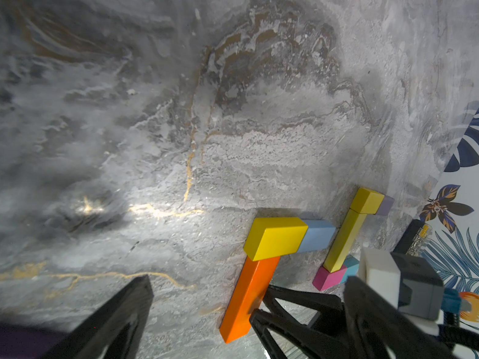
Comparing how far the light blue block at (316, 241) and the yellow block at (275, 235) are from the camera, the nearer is the yellow block.
